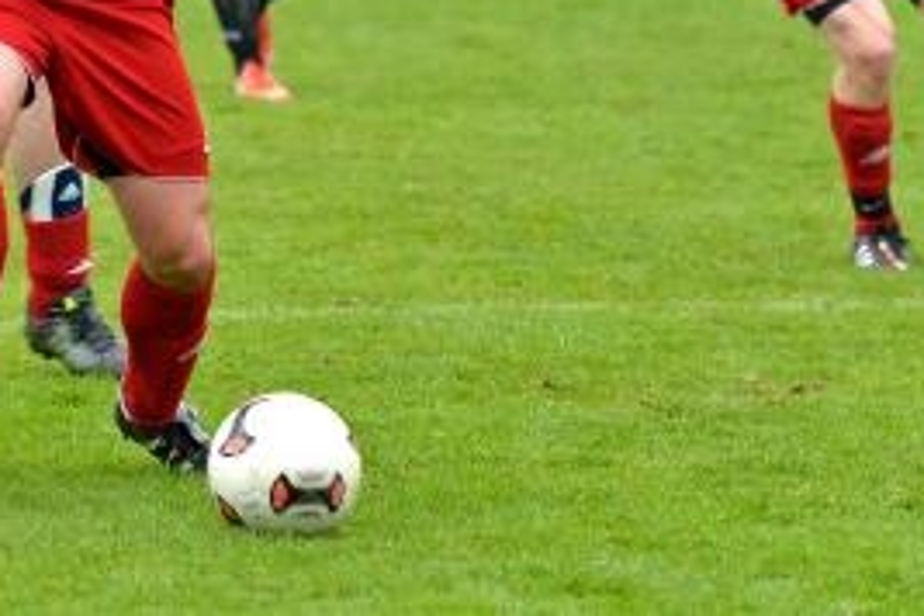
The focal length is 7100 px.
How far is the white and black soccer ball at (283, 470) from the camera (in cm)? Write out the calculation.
Endpoints: (206, 462), (363, 462)
Actual span ≈ 27.1 cm
Apparent span = 363 − 206 = 157 px
Distance = focal length × actual span ÷ apparent span = 7100 × 27.1 ÷ 157 = 1225.5 cm
